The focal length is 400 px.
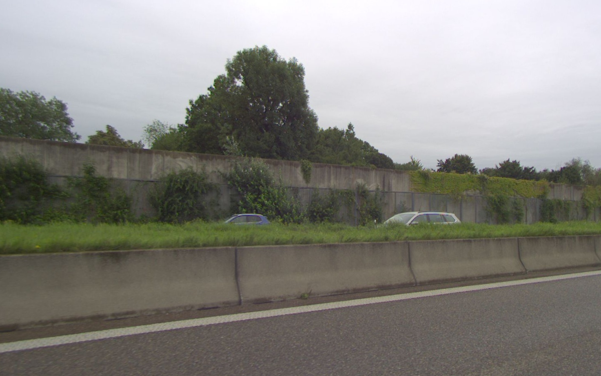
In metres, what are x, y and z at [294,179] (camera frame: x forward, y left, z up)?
(36.30, 0.50, 0.73)

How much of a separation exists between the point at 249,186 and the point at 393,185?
16.5 metres

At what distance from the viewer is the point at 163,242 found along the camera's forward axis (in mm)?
5842

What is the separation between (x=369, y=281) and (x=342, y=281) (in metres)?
0.52

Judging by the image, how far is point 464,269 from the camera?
8.30 metres

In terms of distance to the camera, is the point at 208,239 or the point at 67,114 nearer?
the point at 208,239

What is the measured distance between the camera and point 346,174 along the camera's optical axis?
38.9 metres

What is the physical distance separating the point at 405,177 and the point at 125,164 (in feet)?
89.0

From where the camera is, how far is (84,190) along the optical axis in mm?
27838

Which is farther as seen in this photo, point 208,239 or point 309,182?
point 309,182

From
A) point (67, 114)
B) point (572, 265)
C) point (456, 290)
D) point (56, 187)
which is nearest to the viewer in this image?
point (456, 290)

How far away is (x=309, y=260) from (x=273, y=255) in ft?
2.23

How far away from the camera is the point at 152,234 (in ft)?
20.1

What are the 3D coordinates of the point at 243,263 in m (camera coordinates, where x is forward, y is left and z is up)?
(6.13, 0.87, -1.12)

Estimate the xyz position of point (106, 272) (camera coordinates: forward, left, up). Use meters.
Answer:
(5.26, 2.50, -1.06)

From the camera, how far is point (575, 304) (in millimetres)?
6034

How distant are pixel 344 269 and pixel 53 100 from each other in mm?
76853

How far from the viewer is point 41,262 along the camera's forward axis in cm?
497

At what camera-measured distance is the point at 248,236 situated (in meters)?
6.50

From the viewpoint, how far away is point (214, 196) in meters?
32.2

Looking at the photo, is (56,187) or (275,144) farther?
(275,144)

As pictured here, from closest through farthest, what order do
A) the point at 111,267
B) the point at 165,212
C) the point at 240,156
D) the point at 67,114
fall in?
1. the point at 111,267
2. the point at 165,212
3. the point at 240,156
4. the point at 67,114

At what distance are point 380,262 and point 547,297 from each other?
2811 millimetres
